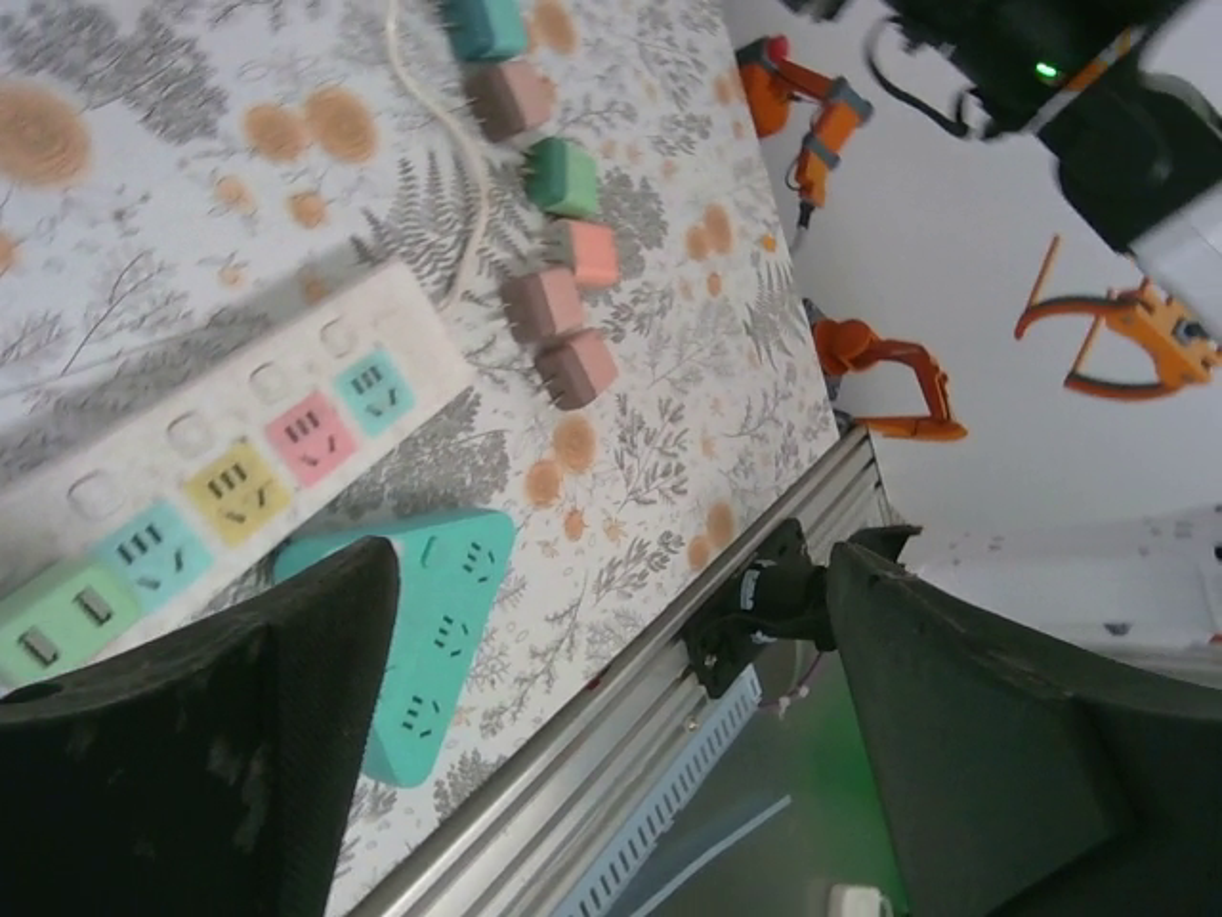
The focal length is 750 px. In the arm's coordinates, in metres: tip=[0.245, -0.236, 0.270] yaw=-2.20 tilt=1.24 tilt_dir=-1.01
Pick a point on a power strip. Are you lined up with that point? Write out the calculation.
Power strip: pixel (128, 530)
Where the gripper would land if it went straight down: (203, 580)
Offset right in the picture ≈ -0.029 m
Offset up in the picture ≈ 0.018 m
Picture right, in the arm's axes = (cos(yaw), sin(yaw)) = (cos(-2.20), sin(-2.20)) = (-0.589, -0.808)
Picture up, in the arm's axes = (-sin(yaw), cos(yaw)) = (0.808, -0.589)
Move = offset right * picture right + offset up * picture up = -0.029 * (-0.589, -0.808) + 0.018 * (0.808, -0.589) = (0.032, 0.013) m
New position = tip + move = (0.245, -0.236) + (0.032, 0.013) = (0.277, -0.223) m
Length of the move = sqrt(0.032^2 + 0.013^2) = 0.035 m
Lined up (within 0.02 m)? 0.035 >= 0.02, so no
